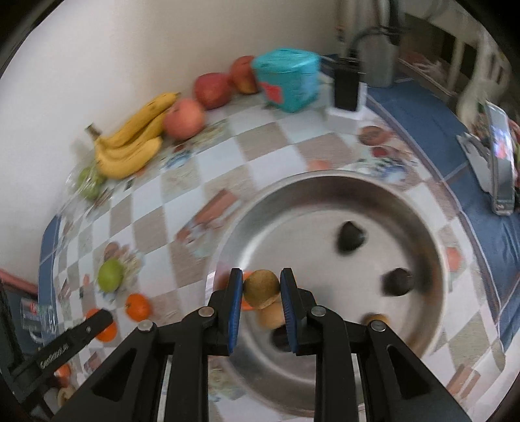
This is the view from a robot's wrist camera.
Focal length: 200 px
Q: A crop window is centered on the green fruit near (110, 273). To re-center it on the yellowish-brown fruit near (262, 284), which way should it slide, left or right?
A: right
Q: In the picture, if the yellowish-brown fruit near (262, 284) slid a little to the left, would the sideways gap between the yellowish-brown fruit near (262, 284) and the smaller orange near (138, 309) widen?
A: no
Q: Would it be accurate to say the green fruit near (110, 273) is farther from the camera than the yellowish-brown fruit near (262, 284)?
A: yes
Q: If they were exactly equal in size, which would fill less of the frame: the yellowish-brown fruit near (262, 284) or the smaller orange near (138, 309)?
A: the smaller orange
